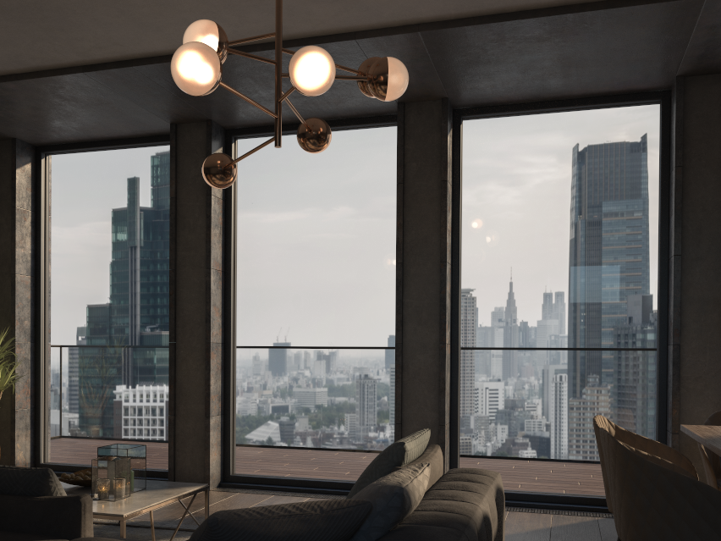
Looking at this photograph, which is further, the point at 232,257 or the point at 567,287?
the point at 232,257

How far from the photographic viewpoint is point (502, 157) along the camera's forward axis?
5.84 metres

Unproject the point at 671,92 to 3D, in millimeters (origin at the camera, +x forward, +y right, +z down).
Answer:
(5500, 2172, -1227)

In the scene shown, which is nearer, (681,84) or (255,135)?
(681,84)

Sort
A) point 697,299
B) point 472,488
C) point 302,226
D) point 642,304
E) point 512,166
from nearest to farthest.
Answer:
point 472,488 < point 697,299 < point 642,304 < point 512,166 < point 302,226

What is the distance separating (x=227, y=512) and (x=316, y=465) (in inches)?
162

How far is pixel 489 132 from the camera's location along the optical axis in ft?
19.3

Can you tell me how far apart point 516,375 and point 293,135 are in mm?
2661

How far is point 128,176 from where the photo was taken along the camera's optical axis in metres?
6.70

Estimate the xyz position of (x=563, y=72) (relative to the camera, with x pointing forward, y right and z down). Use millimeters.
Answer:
(5218, 1344, -1302)

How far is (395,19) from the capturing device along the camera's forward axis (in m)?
4.52

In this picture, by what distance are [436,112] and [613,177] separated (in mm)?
1372

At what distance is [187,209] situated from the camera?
6.21 metres

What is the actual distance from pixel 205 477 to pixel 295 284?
174 centimetres

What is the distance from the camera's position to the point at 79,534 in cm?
213

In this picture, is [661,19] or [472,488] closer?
[472,488]

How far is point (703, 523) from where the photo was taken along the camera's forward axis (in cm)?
265

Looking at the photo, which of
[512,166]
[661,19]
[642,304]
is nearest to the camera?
[661,19]

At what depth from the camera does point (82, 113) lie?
19.8 feet

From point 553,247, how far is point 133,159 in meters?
3.68

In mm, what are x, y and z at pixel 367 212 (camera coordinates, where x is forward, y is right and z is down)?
(6077, 55, -453)

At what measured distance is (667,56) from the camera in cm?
496

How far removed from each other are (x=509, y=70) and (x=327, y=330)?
7.74ft
